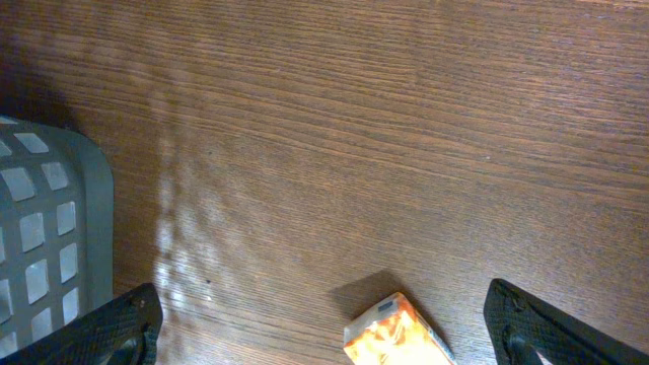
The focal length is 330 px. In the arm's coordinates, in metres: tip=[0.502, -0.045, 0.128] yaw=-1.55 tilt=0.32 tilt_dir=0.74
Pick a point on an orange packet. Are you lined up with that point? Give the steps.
Orange packet: pixel (390, 338)
Where the gripper would land: (365, 191)
Gap right in the picture ≈ 0.022 m
Gap up in the picture ≈ -0.094 m
Picture right, in the arm's axes = (cos(yaw), sin(yaw)) = (cos(-1.55), sin(-1.55)) = (0.021, -1.000)
Picture up, in the arm's axes = (-sin(yaw), cos(yaw)) = (1.000, 0.021)
Move = gap right × picture right + gap up × picture up = 0.022 × (0.021, -1.000) + (-0.094) × (1.000, 0.021) = (-0.094, -0.024) m
Target = tip + move = (0.502, -0.045) + (-0.094, -0.024) = (0.408, -0.069) m
Distance to move = √((-0.094)² + (-0.024)²) = 0.097 m
Lined up (within 0.02 m)? 0.097 ≥ 0.02, so no
